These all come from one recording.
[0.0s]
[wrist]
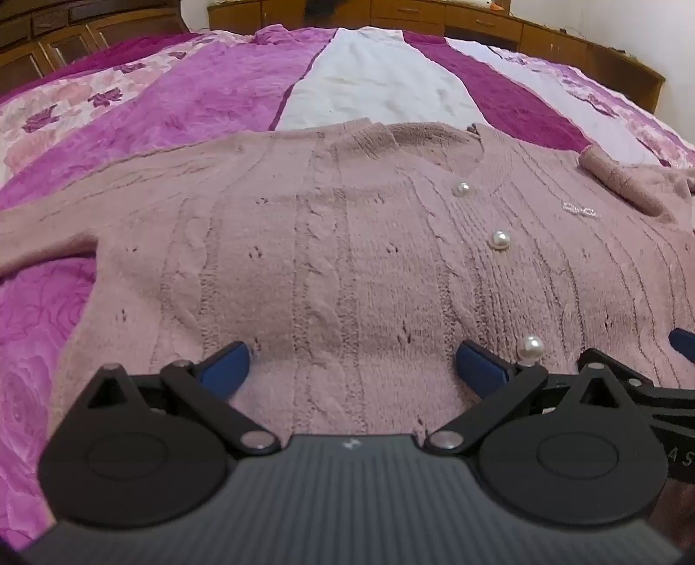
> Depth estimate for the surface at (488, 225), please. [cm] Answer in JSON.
{"value_cm": 19.3}
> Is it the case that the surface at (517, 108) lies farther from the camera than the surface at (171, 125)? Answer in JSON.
{"value": true}
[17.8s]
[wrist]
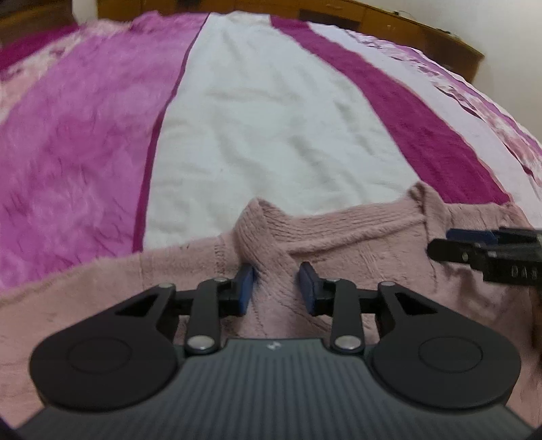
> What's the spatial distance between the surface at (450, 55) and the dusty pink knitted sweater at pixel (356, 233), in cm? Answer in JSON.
{"value_cm": 244.2}
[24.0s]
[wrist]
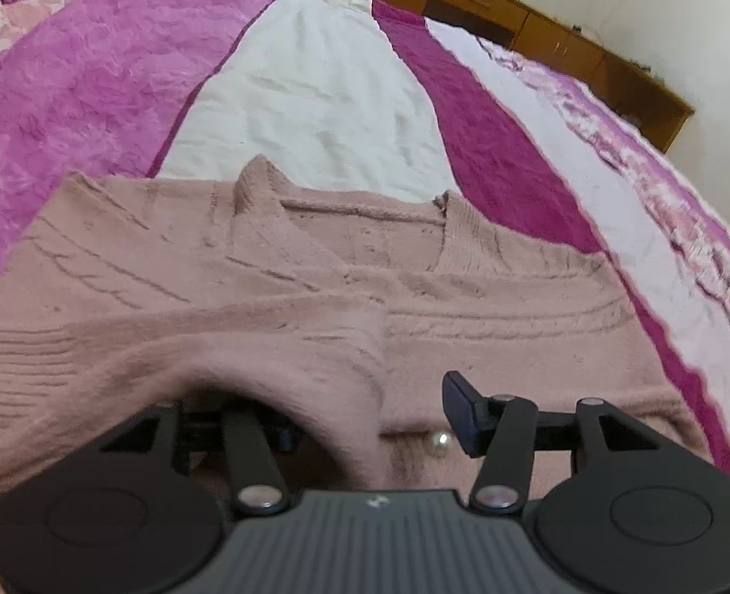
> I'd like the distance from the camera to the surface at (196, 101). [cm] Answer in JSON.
{"value_cm": 34.3}
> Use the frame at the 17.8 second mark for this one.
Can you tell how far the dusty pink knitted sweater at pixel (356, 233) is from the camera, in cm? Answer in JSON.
{"value_cm": 17.5}
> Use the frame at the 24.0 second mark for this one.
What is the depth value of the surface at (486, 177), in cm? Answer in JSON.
{"value_cm": 42.3}
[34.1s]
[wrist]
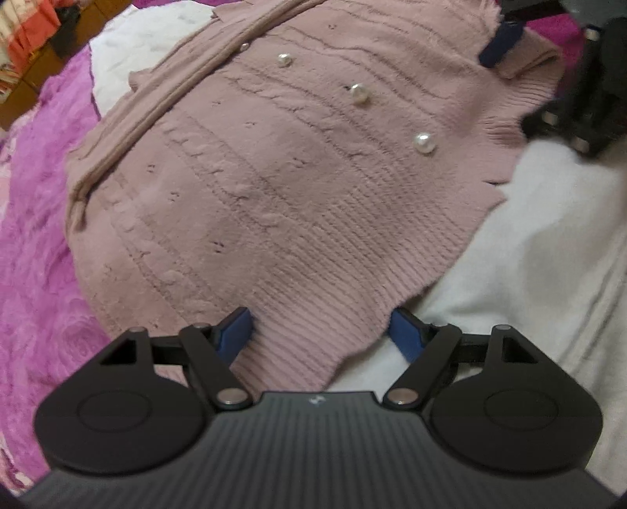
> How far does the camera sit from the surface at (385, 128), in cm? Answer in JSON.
{"value_cm": 16.1}
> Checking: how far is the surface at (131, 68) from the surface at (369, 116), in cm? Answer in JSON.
{"value_cm": 47.4}
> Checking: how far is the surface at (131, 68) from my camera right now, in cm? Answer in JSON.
{"value_cm": 36.8}
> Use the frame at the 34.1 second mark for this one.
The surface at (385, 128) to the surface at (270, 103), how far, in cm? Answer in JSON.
{"value_cm": 8.1}
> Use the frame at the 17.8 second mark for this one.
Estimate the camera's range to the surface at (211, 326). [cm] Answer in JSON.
{"value_cm": 6.6}
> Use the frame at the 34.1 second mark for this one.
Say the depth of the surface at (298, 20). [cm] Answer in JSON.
{"value_cm": 22.4}
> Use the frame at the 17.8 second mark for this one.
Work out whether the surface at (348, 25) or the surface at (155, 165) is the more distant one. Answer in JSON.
{"value": "surface at (348, 25)"}
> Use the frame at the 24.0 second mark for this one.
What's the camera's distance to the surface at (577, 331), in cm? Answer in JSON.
{"value_cm": 28.3}
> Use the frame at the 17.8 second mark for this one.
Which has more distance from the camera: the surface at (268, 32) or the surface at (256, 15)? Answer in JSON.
{"value": "surface at (256, 15)"}
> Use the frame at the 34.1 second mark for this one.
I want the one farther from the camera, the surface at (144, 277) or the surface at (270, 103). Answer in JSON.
{"value": "surface at (270, 103)"}
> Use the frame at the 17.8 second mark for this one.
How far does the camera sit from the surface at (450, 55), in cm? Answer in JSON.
{"value_cm": 150.8}
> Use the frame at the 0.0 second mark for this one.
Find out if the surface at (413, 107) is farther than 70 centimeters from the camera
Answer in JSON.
{"value": false}
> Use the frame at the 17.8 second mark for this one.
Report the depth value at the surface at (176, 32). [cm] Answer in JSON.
{"value_cm": 62.7}
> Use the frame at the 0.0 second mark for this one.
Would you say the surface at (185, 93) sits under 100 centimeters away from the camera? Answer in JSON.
{"value": true}
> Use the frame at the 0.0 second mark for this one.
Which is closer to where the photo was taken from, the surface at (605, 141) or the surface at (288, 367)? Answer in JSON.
{"value": "surface at (288, 367)"}
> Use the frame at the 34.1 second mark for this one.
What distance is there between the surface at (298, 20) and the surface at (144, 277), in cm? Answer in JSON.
{"value_cm": 26.4}
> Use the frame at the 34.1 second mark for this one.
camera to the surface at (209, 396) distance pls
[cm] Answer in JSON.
{"value_cm": 5.9}
